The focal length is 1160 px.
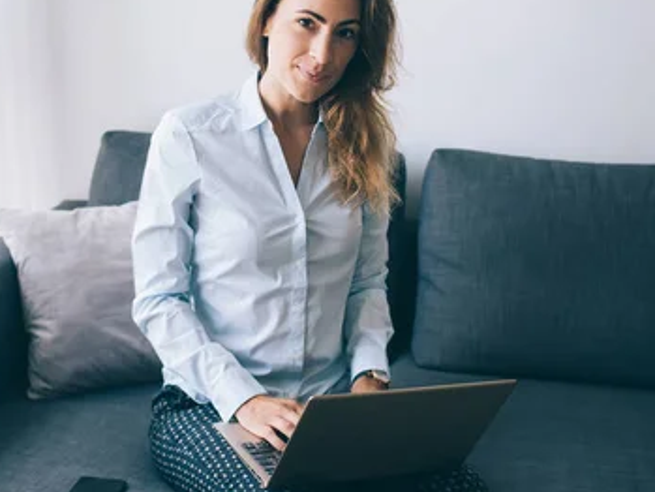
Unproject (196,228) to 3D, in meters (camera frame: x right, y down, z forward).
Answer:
(-0.22, -0.03, 1.90)

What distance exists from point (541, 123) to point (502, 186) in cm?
32

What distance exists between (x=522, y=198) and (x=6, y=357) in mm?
1067

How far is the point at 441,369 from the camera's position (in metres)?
2.37

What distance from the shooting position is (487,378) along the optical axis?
236cm

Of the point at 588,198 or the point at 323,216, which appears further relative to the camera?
the point at 588,198

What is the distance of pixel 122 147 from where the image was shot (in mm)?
2548

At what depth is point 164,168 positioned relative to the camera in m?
1.87

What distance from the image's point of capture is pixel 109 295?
2.19 metres

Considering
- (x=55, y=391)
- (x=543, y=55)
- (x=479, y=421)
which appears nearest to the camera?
(x=479, y=421)

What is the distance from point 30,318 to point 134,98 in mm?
744

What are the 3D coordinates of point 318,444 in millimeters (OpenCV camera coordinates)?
(-13, 262, 1548)

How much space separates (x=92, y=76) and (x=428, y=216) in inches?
35.8

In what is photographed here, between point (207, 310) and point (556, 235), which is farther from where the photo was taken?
point (556, 235)

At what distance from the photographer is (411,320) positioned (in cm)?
250

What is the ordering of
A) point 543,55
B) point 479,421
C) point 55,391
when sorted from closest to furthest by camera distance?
1. point 479,421
2. point 55,391
3. point 543,55

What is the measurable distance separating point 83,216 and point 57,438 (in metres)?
0.48

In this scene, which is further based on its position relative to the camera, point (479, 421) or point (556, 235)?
point (556, 235)

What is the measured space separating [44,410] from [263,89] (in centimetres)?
72

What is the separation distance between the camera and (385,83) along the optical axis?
2.08m

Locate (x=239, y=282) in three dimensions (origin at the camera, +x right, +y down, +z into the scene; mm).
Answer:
(-143, 59, 1879)

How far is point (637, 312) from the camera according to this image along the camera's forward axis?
2.33 metres

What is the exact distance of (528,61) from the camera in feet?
8.57
